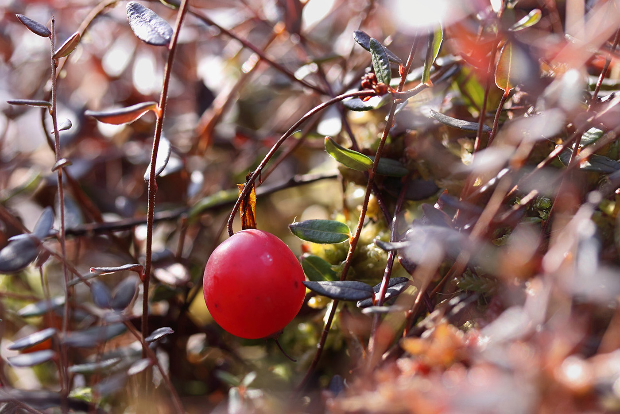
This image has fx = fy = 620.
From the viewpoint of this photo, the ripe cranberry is 7.1cm away.
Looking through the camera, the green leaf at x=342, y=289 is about 7.4cm away.
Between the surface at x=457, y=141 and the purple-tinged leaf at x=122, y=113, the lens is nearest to the purple-tinged leaf at x=122, y=113.
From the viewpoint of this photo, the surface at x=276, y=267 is 7.3cm away.
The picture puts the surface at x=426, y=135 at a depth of 9.6cm.
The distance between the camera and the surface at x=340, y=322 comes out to 9.2cm.
